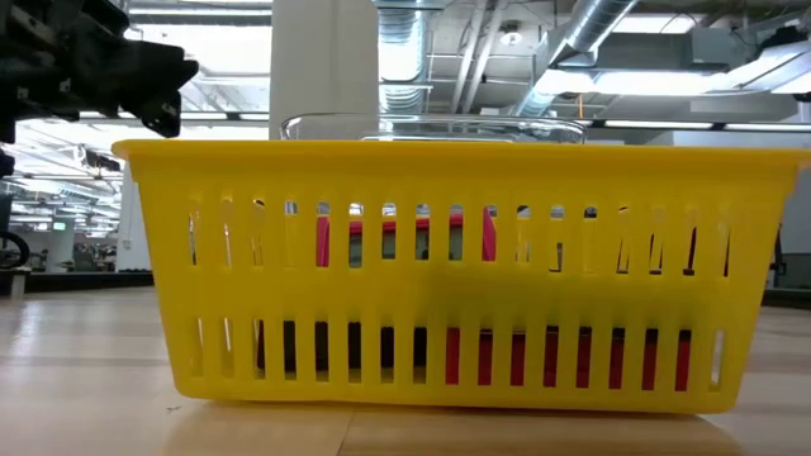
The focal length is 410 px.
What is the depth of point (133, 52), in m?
0.355
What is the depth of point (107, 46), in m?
0.355
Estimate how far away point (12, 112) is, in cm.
38.2
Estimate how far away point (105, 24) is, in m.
0.398
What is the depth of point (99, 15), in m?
0.390
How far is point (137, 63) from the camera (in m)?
0.353
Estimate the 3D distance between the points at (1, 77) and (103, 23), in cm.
9.7
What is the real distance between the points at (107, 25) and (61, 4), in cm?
3.5
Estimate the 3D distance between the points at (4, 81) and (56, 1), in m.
0.085
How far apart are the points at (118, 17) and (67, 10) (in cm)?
4.6
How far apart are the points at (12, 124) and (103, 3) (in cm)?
15.2
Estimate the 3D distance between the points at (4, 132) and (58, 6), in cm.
13.5
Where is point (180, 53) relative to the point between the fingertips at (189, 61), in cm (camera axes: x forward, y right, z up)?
-1.3, -0.1, 0.2
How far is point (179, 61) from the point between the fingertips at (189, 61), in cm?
1.3
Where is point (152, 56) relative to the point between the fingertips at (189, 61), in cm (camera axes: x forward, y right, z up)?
-1.7, -2.3, -0.2
